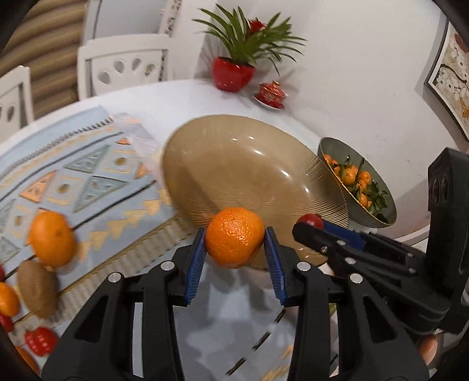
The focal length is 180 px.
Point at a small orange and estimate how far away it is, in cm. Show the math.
Pixel: (235, 232)
Endpoints: (212, 258), (256, 214)
Apparent size = sqrt((256 - 212)**2 + (258 - 214)**2) = 62 px
Actual size ~ 4.1 cm
Distance from the camera = focal length * actual size / apparent size = 180 * 4.1 / 62 = 11.9 cm
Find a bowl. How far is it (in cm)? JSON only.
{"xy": [220, 161], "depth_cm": 30.2}
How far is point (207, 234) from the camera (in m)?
0.113
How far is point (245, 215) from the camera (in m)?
0.118
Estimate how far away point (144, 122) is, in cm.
32.6
